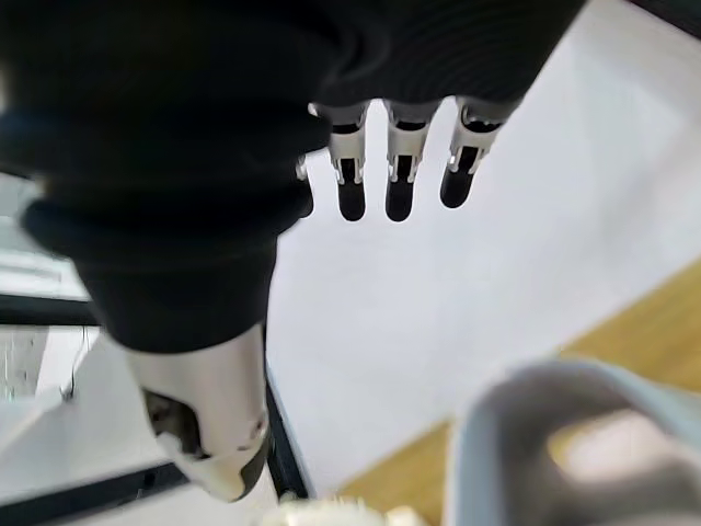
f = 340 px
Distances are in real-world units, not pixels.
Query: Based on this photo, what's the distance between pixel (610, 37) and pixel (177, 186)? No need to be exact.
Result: 0.40 m
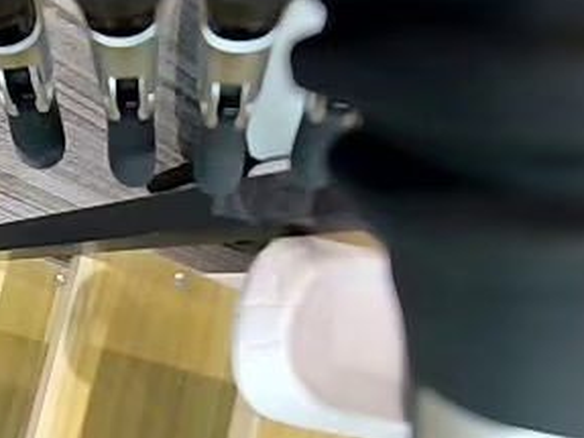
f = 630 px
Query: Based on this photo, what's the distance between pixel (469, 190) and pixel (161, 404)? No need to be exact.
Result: 0.42 m
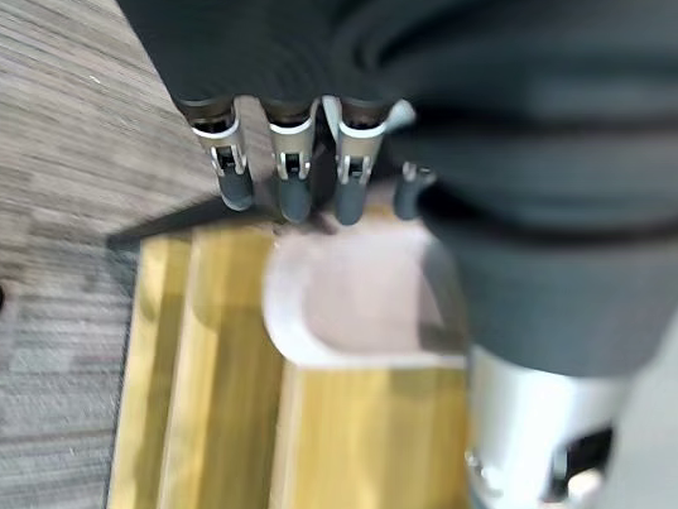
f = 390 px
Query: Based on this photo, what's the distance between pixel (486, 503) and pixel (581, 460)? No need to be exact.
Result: 0.05 m
